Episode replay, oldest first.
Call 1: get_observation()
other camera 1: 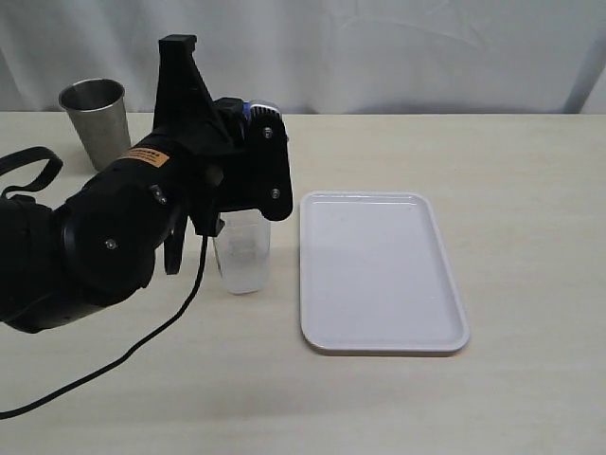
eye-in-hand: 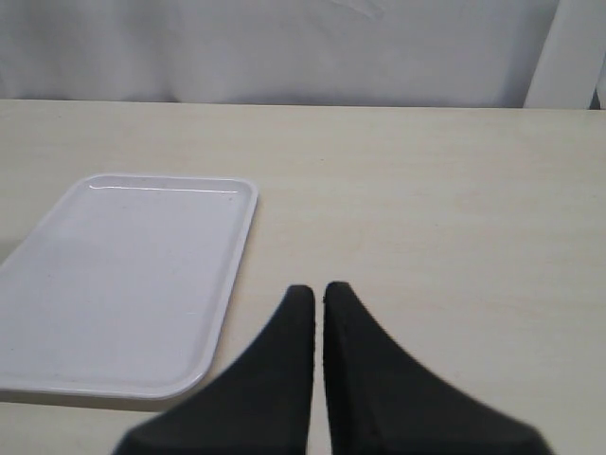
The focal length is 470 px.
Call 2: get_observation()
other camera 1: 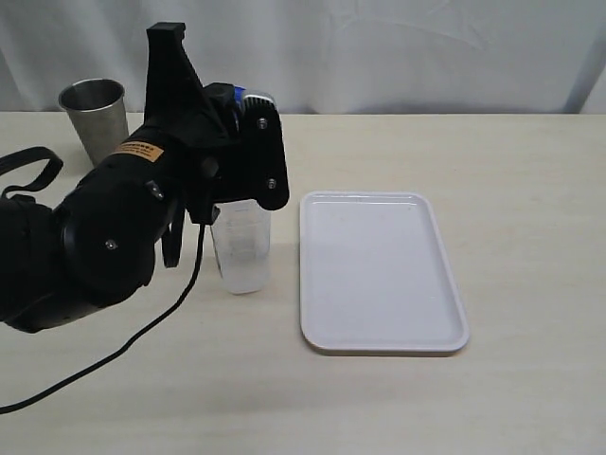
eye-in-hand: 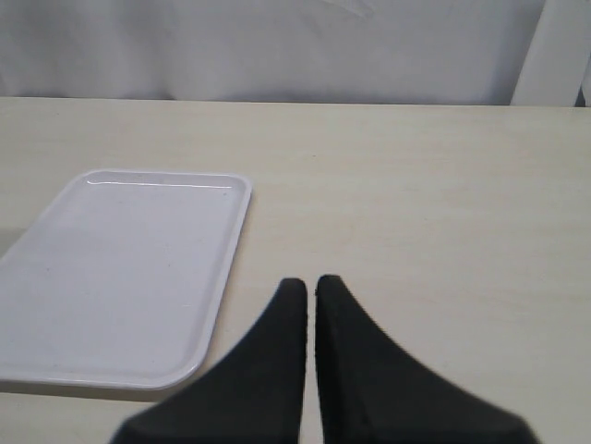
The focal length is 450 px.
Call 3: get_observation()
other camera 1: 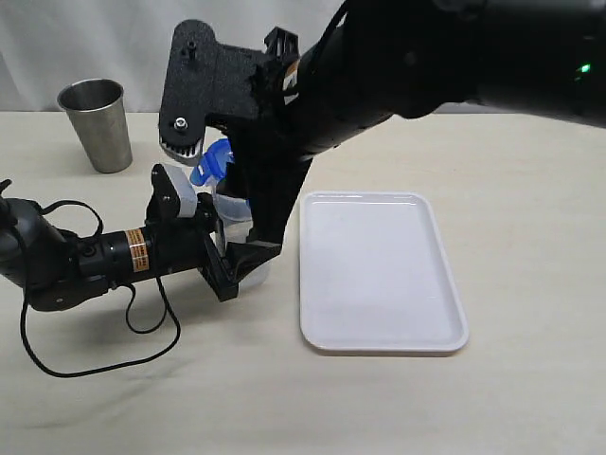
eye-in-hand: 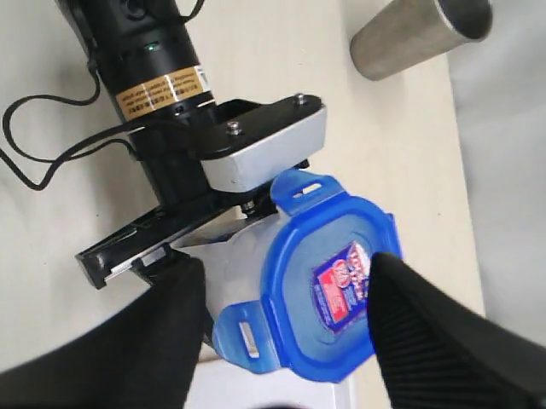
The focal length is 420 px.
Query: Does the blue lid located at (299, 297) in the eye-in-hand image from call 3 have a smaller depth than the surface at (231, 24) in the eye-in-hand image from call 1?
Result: Yes.
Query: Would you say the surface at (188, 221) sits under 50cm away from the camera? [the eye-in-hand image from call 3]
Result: Yes.
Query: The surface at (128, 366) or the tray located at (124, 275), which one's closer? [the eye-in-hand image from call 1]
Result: surface at (128, 366)
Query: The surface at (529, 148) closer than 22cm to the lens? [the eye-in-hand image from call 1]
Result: No.
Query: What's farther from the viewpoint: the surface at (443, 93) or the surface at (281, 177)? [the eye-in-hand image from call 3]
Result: surface at (443, 93)
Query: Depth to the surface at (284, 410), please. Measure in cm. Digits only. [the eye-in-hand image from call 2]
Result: 5.8
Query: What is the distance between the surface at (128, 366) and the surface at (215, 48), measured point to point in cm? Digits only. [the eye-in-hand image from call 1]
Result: 44.6
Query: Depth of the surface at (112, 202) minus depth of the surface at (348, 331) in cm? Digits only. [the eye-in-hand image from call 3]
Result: 15.0
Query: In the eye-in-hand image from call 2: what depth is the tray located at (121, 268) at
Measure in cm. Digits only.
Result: 39.0
